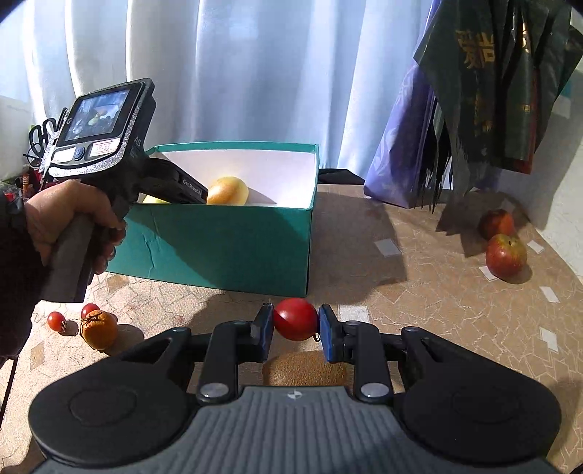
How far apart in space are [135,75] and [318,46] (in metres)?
0.375

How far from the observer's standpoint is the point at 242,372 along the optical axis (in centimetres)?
22.1

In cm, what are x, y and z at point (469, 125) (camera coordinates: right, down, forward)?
(22.6, -15.6, 27.2)

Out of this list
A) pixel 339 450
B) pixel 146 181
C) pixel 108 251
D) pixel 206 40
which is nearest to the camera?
pixel 339 450

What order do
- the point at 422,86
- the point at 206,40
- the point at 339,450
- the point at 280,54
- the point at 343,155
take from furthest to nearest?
1. the point at 343,155
2. the point at 280,54
3. the point at 206,40
4. the point at 422,86
5. the point at 339,450

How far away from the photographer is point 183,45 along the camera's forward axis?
0.402 m

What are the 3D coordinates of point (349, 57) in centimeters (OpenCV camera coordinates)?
(11.7, -39.9, 46.8)

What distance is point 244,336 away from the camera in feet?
0.313

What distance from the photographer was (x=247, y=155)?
1.349 ft

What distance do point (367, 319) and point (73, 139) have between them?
31.6cm

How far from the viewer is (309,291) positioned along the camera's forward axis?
0.996ft

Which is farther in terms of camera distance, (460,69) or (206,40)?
(206,40)

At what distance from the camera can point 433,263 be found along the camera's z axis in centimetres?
34.6

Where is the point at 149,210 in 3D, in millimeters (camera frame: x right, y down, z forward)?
(-145, -35, 241)

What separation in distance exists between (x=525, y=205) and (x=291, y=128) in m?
0.582

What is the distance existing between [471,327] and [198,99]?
613 mm

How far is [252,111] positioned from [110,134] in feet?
1.450

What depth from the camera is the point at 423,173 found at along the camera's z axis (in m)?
0.452

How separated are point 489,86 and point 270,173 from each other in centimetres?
37.2

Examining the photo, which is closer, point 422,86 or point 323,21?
point 422,86

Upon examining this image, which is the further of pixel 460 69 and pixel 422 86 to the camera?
pixel 422 86

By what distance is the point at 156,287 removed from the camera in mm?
298

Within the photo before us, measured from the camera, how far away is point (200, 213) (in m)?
0.239
